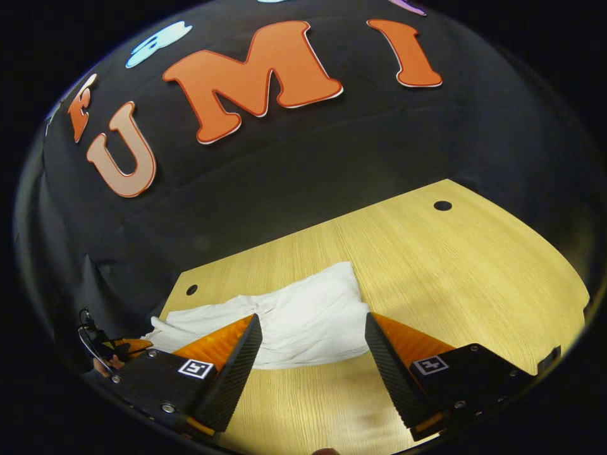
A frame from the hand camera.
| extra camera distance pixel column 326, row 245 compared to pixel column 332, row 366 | 285mm. |
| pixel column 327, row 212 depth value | 589mm. |
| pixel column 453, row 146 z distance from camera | 460mm. |
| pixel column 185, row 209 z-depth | 515mm. |
